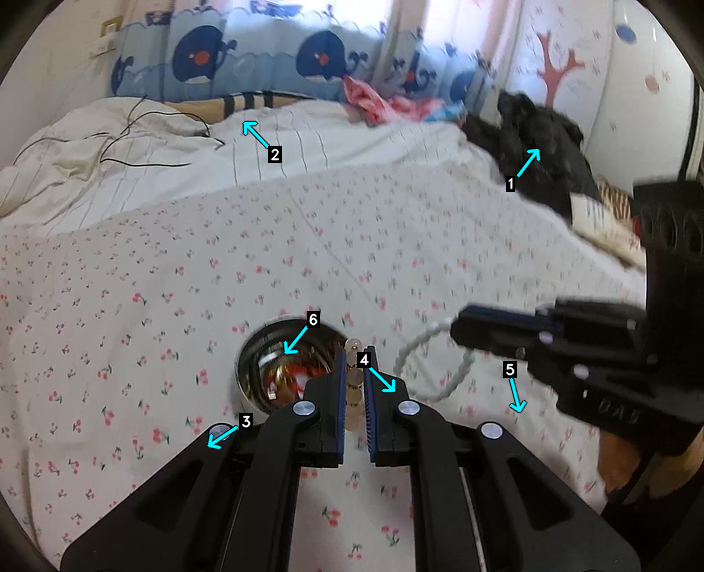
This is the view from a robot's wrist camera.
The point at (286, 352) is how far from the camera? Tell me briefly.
It's 0.224 m away.

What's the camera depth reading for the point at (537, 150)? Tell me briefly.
Maybe 0.648 m.

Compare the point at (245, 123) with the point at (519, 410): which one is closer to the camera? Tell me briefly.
The point at (519, 410) is the nearer one.

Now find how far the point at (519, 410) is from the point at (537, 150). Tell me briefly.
They're about 0.847 m apart.

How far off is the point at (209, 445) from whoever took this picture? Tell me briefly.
About 0.060 m from the camera.

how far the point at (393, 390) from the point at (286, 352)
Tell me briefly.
About 0.150 m apart.

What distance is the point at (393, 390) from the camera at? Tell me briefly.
Roughly 0.093 m from the viewpoint.

